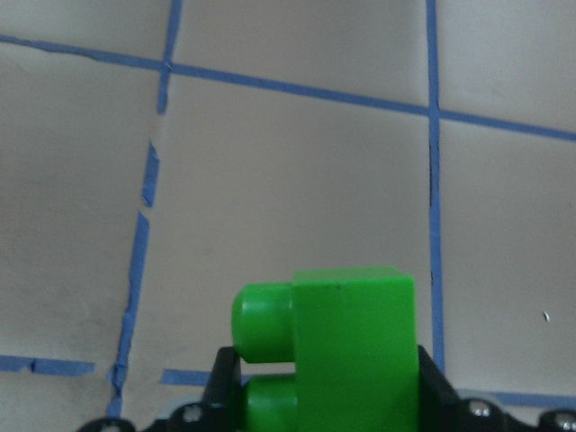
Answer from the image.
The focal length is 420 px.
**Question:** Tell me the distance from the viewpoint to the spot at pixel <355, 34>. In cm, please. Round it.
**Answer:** Roughly 39 cm

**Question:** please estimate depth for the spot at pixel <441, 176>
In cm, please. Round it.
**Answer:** Roughly 37 cm

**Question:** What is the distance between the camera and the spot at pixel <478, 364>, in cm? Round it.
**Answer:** Roughly 34 cm

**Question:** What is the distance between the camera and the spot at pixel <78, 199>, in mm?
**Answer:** Roughly 315 mm

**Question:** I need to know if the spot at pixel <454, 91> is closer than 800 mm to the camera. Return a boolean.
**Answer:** True

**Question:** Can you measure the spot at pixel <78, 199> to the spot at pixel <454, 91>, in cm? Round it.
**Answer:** Roughly 34 cm

